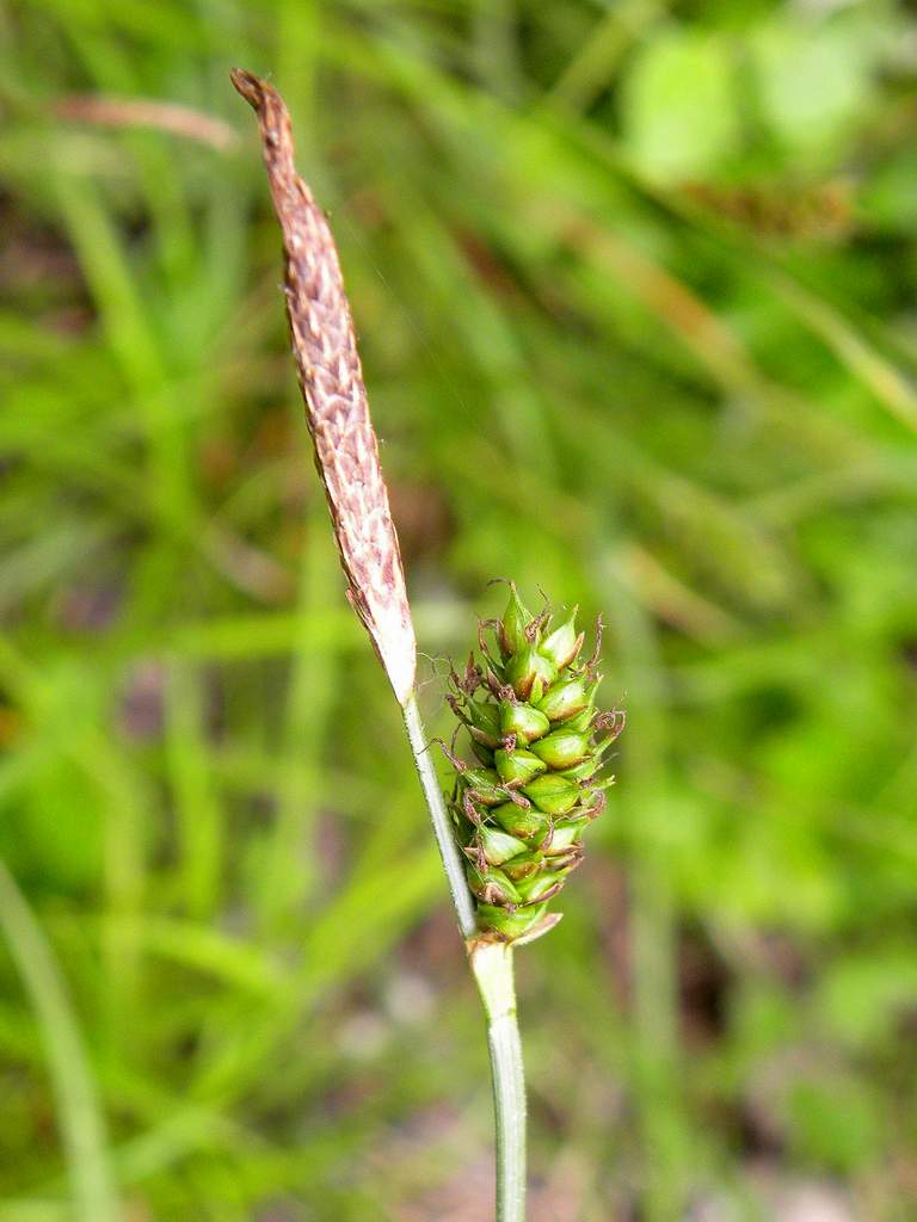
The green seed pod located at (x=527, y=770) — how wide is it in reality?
I'd say 0.3 inches.

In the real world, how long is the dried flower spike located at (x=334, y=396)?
It measures roughly 1.3 inches.

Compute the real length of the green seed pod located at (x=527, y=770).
0.7 inches or so.

